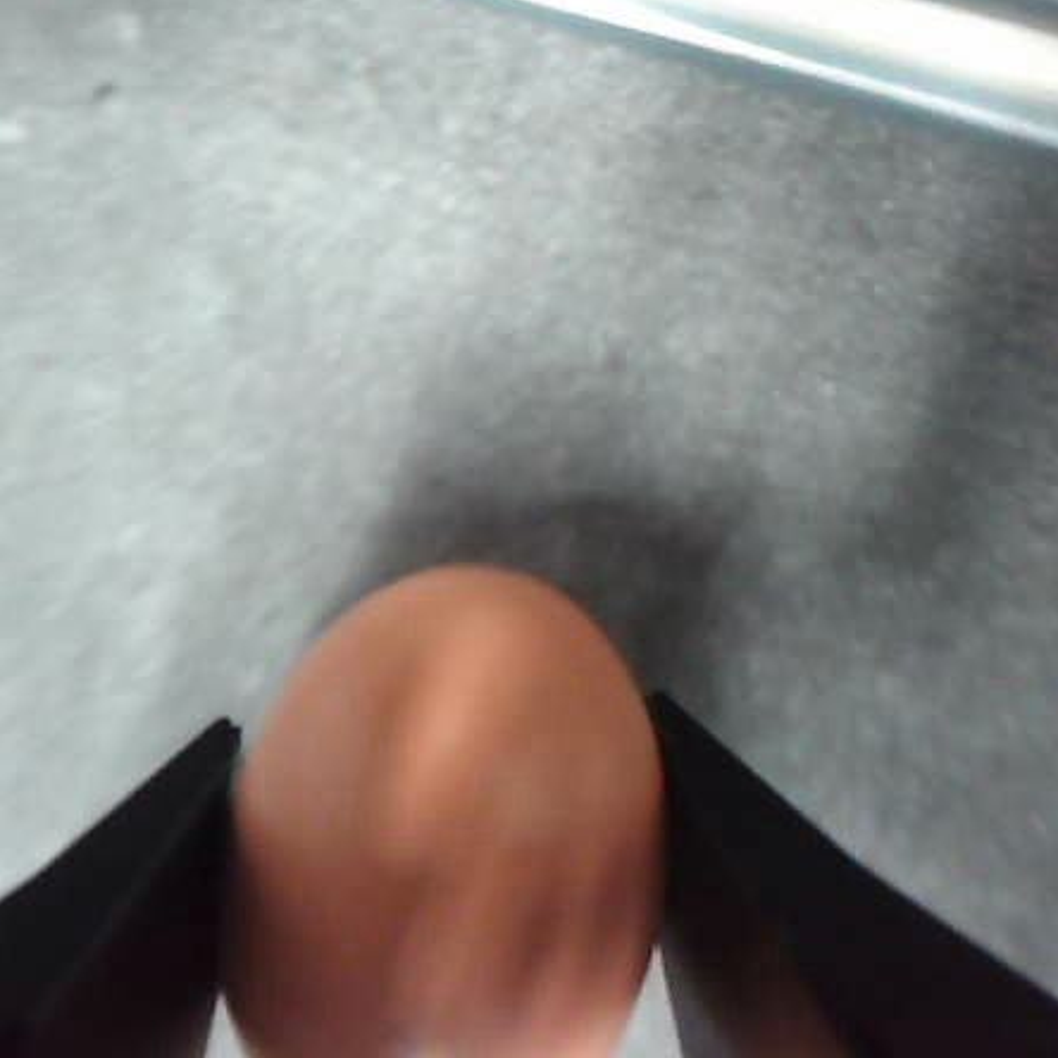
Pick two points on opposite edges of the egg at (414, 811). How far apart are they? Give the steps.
Actual size ~ 3.8 cm
Edge pixels: (234, 811), (661, 811)
Size in the image = 661 - 234 = 427 px
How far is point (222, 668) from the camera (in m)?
0.139
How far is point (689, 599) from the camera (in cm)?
12.9
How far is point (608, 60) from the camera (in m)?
0.130
